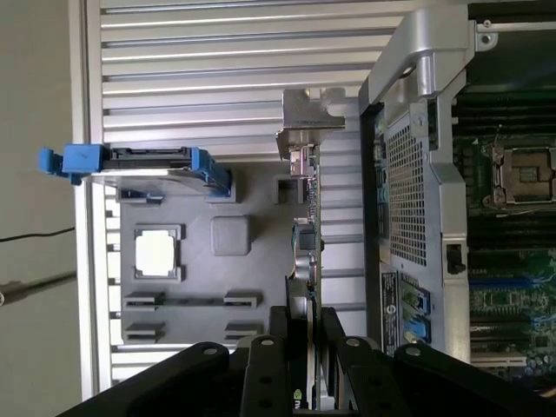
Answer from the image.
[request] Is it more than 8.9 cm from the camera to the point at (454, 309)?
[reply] Yep.
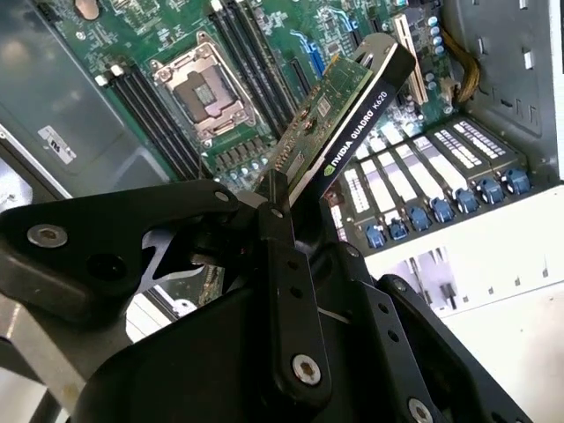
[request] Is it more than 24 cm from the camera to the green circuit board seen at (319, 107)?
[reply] Nope.
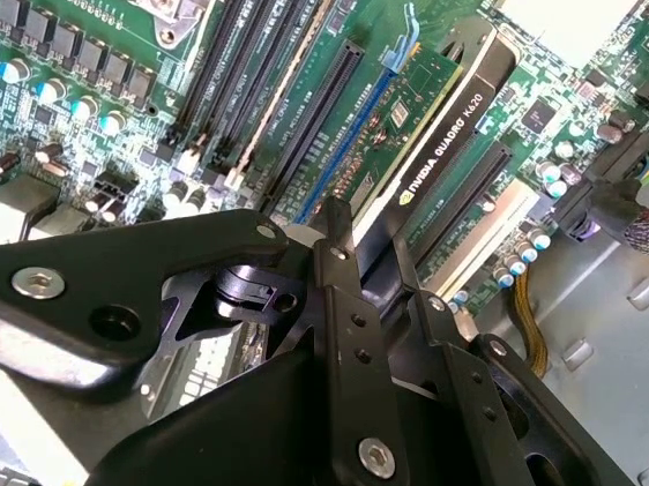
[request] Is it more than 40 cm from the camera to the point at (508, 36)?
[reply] Nope.
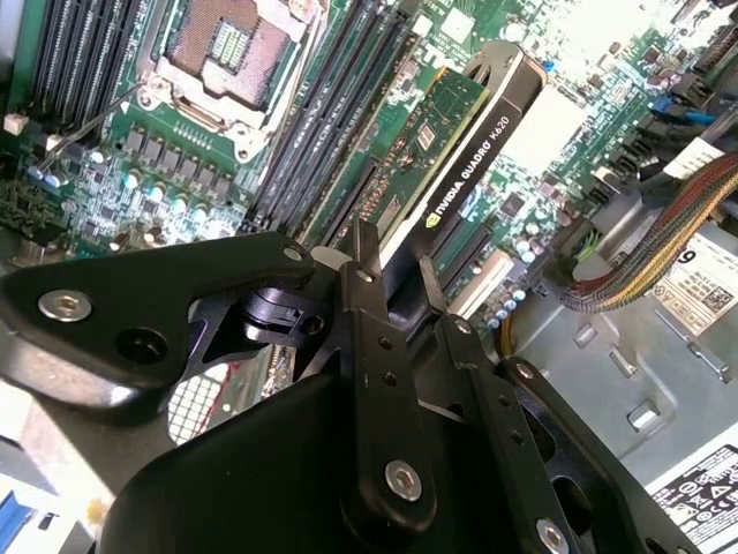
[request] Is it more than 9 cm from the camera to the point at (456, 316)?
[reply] Yep.
